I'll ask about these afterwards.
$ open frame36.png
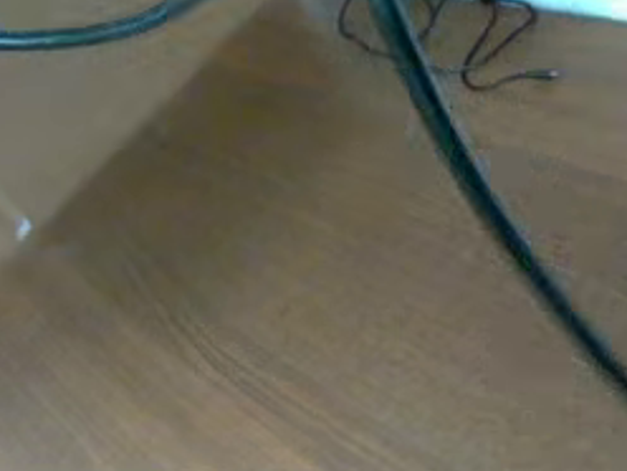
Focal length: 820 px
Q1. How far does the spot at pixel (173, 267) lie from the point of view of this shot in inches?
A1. 30

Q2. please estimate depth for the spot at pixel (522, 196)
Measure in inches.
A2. 23

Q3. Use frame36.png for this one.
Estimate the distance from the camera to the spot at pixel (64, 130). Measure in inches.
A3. 37

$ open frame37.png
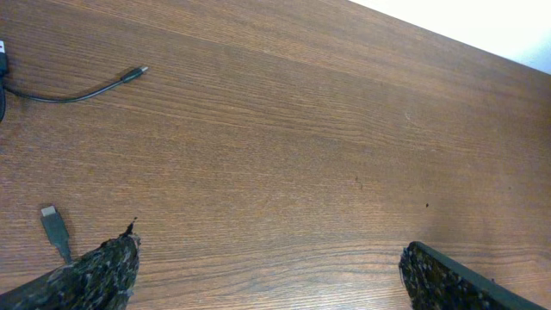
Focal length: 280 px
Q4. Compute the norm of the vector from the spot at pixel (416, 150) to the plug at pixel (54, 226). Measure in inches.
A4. 17

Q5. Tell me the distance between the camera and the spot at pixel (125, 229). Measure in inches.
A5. 9

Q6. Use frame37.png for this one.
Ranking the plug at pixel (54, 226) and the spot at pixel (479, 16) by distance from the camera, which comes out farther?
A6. spot at pixel (479, 16)

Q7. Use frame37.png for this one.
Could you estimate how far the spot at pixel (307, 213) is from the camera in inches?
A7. 12

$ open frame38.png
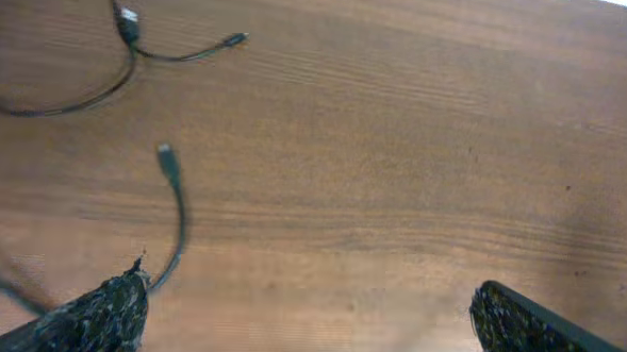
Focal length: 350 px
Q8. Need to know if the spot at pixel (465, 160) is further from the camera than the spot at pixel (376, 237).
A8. yes

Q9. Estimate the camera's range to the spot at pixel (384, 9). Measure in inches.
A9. 17

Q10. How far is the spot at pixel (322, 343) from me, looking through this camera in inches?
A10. 11

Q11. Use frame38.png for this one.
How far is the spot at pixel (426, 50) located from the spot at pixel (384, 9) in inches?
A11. 3

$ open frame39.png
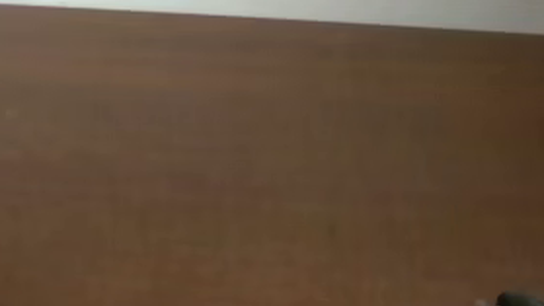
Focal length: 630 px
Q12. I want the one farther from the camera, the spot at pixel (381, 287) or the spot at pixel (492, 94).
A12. spot at pixel (492, 94)

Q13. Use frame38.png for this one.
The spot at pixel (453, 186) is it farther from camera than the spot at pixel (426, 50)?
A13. no

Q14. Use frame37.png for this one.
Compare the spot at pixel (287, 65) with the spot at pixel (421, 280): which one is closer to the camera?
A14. spot at pixel (421, 280)

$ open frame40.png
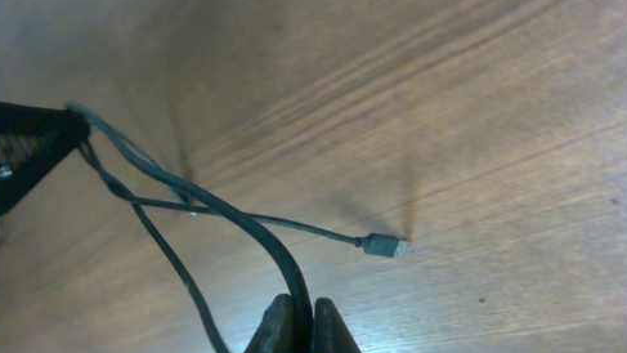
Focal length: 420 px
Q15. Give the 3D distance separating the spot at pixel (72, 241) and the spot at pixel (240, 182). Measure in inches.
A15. 11

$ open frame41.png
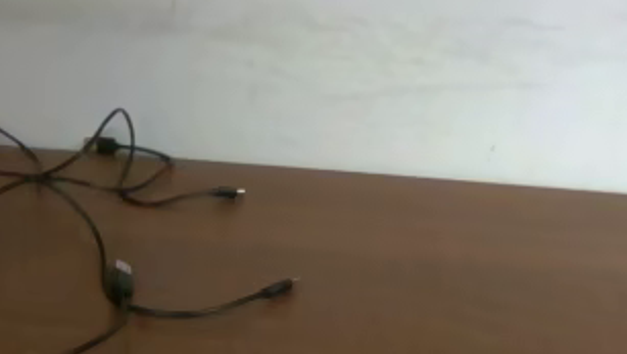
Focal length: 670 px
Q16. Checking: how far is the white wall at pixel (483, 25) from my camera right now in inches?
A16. 23

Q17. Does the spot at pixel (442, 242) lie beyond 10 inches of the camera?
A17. yes

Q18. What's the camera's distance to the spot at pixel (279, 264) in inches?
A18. 19

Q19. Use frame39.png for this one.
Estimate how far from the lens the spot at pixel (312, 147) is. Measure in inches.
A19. 18

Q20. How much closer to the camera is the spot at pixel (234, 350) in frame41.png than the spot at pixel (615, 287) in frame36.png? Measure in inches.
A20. 4

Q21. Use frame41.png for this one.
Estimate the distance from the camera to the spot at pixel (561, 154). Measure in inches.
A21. 24

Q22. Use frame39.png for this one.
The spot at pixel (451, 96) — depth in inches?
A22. 21

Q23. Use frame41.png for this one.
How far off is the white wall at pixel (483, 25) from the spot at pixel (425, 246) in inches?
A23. 8

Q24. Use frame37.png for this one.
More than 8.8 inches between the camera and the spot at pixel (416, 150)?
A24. yes

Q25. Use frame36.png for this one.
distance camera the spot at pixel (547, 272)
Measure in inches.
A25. 21

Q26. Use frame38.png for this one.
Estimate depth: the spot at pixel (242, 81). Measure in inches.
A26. 14

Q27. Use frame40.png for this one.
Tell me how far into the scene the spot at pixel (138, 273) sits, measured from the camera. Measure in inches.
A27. 18

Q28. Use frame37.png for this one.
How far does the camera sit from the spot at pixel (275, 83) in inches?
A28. 14

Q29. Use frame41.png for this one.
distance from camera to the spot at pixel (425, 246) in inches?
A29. 20

